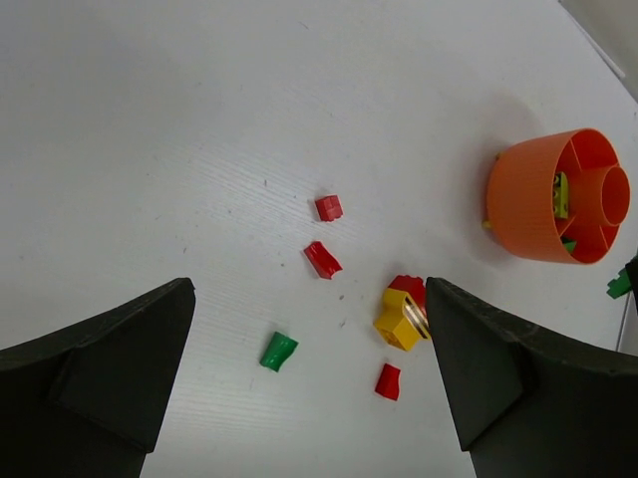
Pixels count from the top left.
lens-to-point (23, 58) distance (mm) = 251
lens-to-point (261, 405) distance (mm) = 343
depth reading for point (356, 351) (mm) = 391
point (587, 67) range from camera (mm) = 583
farther from lens, point (347, 126) or point (63, 208) = point (347, 126)
